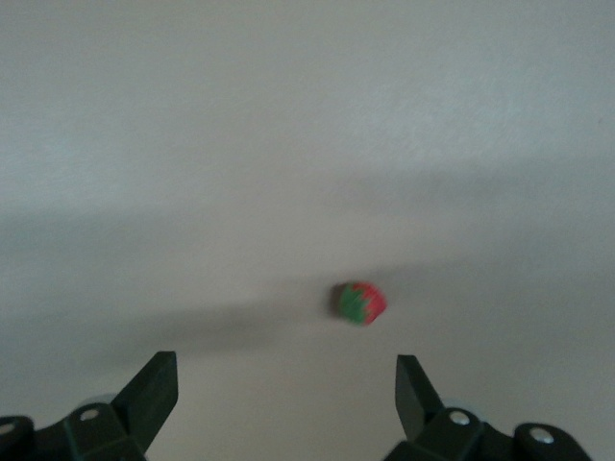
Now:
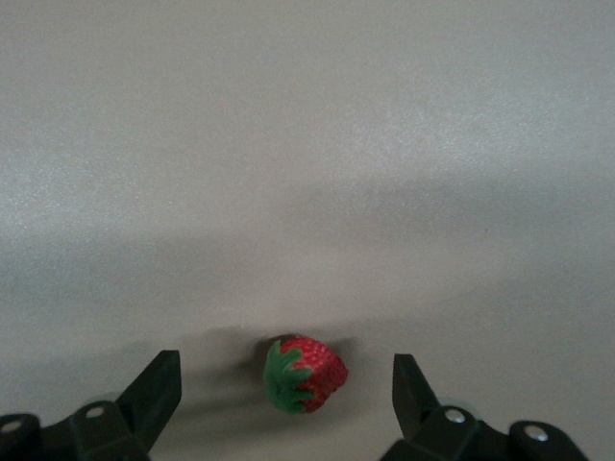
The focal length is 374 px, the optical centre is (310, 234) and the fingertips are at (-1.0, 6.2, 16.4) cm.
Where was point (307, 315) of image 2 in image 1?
[347, 263]
